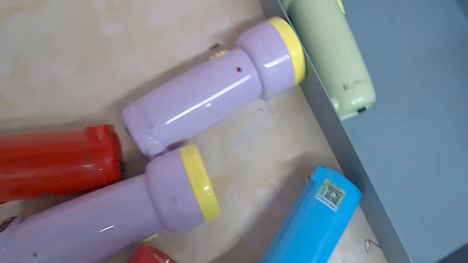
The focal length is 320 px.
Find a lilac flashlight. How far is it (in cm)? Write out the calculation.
Position in the image: (261, 68)
Opposite edges: (128, 132), (299, 42)
Span in the image = √((299 − 128)² + (132 − 42)²) = 193 px
Real span ≈ 11.8 cm
Depth = focal length × real span ÷ span in the image = 320 × 11.8 ÷ 193 = 19.6 cm
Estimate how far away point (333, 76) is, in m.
0.214
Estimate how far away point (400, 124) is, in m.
0.250
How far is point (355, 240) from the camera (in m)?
0.228
